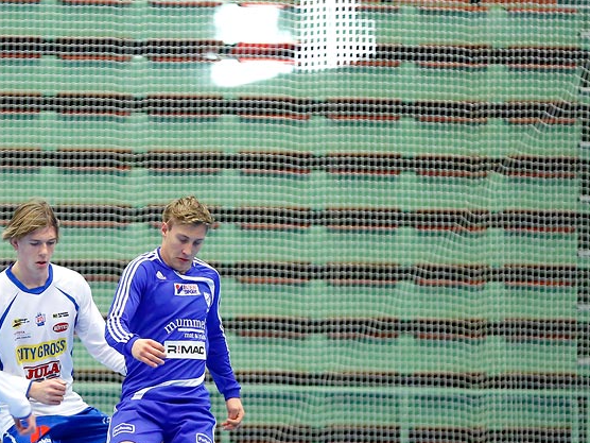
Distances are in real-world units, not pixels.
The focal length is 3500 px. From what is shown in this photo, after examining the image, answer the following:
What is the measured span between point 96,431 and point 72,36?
13110 mm

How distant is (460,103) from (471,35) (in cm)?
66

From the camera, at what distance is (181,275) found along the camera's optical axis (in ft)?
58.1

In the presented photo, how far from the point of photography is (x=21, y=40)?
30643mm

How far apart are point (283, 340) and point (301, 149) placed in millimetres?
1710

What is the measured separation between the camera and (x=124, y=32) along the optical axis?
3072 centimetres

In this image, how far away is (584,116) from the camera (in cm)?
3105

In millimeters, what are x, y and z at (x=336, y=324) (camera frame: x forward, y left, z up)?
(30789, -368, -904)

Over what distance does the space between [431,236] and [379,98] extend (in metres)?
1.32

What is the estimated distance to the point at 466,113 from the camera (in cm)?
3120

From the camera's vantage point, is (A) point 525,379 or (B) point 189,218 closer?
(B) point 189,218

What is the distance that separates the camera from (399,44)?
103ft

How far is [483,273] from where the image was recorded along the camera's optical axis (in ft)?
101

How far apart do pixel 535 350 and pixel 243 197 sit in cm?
290

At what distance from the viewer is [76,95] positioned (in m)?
30.6

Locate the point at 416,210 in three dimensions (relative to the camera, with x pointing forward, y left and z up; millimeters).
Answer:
(31011, -1072, 93)

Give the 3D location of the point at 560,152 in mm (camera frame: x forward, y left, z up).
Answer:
(31120, -2347, 608)

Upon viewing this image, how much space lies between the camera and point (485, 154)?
31.1m

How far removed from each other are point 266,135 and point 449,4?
6.74ft

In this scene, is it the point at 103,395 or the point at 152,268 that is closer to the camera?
the point at 152,268

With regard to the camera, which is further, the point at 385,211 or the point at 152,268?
the point at 385,211
